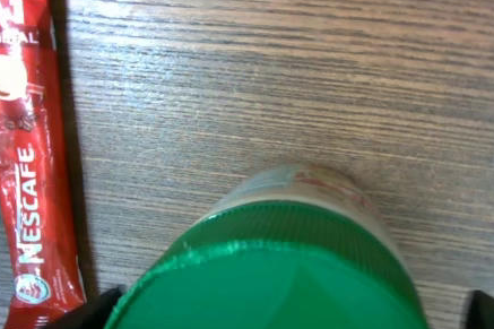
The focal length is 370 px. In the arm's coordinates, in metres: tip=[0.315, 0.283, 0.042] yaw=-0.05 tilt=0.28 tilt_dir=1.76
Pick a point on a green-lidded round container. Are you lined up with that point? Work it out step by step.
Green-lidded round container: pixel (275, 296)
Spot straight below the gripper: (305, 240)
Gap right in the image ≈ -0.001 m
Gap up in the image ≈ 0.019 m (measured parallel to the ground, though from here the point appears below the landing spot)
Image right, in the arm's axes = (cos(yaw), sin(yaw)) = (cos(-0.05), sin(-0.05)) = (0.999, -0.050)
Image up, in the arm's axes = (-sin(yaw), cos(yaw)) = (0.050, 0.999)
Move = gap right × image right + gap up × image up = -0.001 × (0.999, -0.050) + 0.019 × (0.050, 0.999) = (0.000, 0.019) m
Target = tip + move = (0.315, 0.283) + (0.000, 0.019) = (0.315, 0.302) m
Distance to move = √(0.000² + 0.019²) = 0.019 m
Lined up (within 0.02 m)? 0.019 < 0.02, so yes
